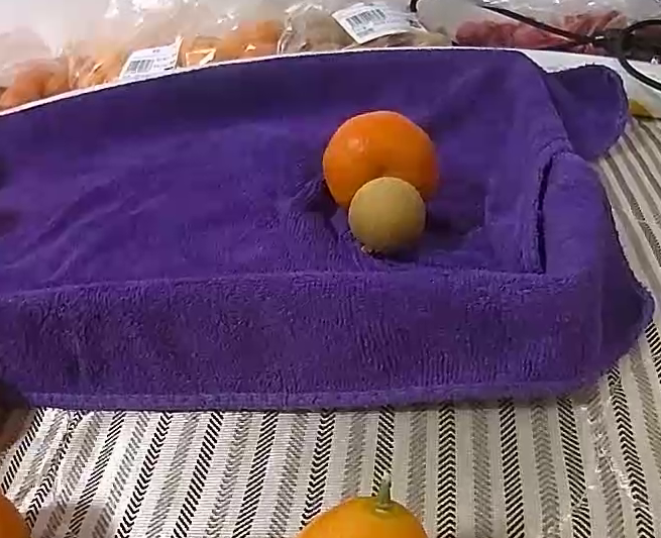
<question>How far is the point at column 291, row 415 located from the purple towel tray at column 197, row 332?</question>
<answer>3.4 centimetres</answer>
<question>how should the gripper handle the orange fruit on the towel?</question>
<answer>Grip it gently around the sides so the skin doesn't get bruised, and watch for the round item touching it.</answer>
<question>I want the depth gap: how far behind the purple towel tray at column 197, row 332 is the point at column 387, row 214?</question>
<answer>3.3 centimetres</answer>
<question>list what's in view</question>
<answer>orange fruits, small tan ball-like item, purple towel, striped cloth, clear bags, black cable</answer>
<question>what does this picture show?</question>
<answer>An orange fruit and a smaller tan round item sit on a purple towel with raised edges, on a patterned striped surface with bagged goods behind.</answer>
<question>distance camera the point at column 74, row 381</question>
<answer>17.2 centimetres</answer>
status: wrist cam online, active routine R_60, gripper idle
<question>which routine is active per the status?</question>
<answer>The active routine is R_60.</answer>
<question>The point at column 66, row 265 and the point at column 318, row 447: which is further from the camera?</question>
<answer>the point at column 66, row 265</answer>
